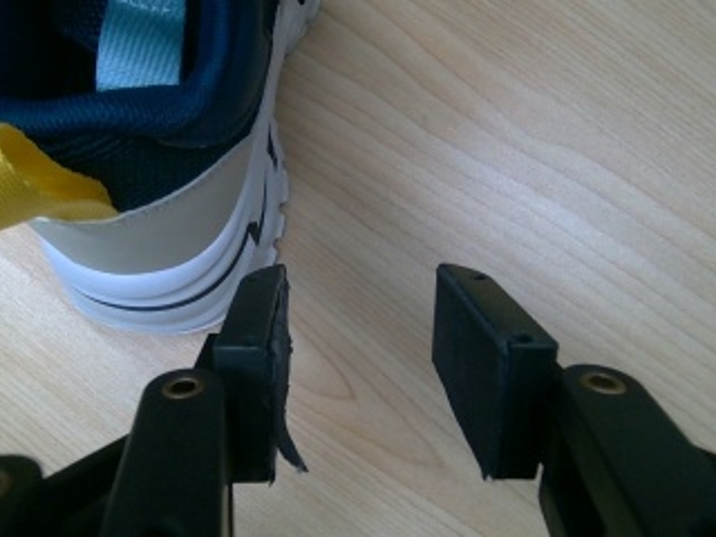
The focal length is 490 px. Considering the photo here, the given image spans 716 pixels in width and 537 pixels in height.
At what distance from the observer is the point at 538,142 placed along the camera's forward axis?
0.194m

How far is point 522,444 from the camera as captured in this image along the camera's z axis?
0.079 m

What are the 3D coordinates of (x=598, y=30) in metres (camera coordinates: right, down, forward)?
(0.095, -0.095, 0.200)

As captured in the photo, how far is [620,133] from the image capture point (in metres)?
0.196

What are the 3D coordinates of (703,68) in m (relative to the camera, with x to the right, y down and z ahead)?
(0.136, -0.079, 0.202)

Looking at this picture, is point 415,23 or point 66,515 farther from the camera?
point 415,23

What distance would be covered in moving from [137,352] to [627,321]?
7.18 inches

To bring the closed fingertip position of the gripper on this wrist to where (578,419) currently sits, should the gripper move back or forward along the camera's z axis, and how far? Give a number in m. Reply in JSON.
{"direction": "back", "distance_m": 0.047}

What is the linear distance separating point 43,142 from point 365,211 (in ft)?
0.395

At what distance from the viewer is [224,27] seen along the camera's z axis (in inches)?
4.36

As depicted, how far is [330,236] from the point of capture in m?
0.184

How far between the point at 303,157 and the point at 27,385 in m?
0.133

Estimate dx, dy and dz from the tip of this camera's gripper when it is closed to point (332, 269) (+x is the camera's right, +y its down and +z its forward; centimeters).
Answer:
(-1.0, -0.6, 7.0)

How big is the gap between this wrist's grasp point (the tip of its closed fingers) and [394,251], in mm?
74

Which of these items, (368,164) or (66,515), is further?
(368,164)

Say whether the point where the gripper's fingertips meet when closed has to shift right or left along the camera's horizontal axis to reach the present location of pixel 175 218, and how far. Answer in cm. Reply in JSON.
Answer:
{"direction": "left", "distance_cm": 4.5}

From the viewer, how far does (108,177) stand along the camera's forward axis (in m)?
0.093

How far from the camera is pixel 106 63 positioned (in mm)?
119

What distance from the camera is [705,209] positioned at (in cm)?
19.6

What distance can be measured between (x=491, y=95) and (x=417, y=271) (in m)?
0.076

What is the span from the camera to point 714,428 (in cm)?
18.7

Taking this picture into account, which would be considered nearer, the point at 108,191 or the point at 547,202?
the point at 108,191

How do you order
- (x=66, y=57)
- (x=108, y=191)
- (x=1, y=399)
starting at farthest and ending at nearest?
(x=1, y=399) → (x=66, y=57) → (x=108, y=191)

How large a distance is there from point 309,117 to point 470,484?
0.149 m

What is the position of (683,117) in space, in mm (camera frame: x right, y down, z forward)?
(127, -59, 199)

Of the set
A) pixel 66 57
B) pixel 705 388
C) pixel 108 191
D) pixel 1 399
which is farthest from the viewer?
pixel 705 388

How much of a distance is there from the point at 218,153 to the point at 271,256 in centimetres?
6.5
